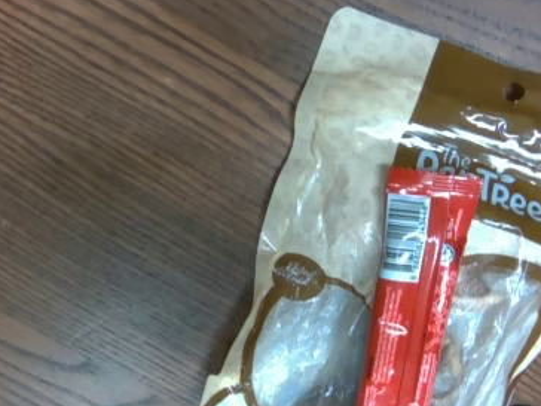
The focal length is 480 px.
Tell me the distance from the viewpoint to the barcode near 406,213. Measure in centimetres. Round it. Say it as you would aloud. eighteen centimetres
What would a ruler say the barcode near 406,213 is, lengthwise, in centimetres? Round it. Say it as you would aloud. three centimetres
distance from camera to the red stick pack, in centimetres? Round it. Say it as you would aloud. eighteen centimetres
